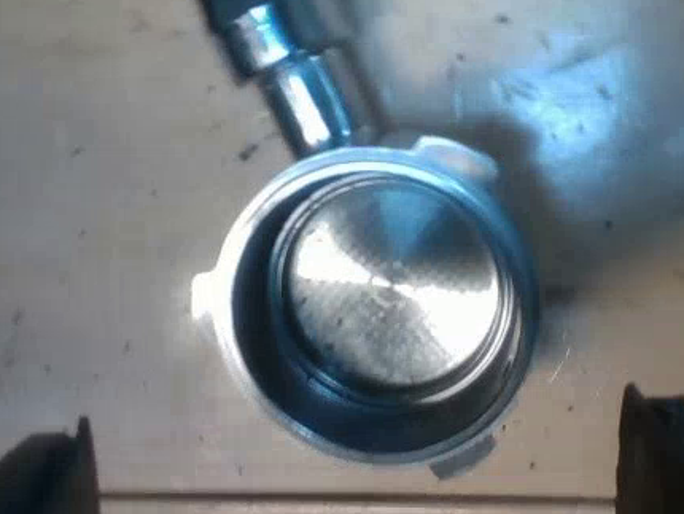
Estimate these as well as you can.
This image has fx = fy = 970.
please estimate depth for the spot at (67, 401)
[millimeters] 239 mm
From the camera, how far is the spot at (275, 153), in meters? 0.212 m
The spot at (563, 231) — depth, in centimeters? 19.6 cm
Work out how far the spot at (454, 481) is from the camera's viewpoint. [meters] 0.213 m
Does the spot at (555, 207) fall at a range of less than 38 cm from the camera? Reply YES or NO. YES
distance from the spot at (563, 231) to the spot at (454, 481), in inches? 2.4 in
